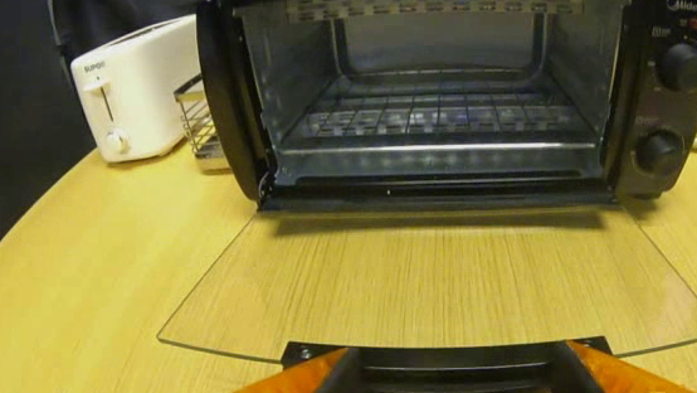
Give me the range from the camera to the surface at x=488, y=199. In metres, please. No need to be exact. Approximately 0.26 m
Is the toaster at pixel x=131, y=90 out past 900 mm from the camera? No
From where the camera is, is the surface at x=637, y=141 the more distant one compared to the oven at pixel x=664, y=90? Yes
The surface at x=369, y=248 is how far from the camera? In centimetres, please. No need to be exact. Approximately 27 cm
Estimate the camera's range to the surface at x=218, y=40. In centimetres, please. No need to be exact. Approximately 23 cm
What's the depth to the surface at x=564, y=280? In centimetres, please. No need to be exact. Approximately 21 cm
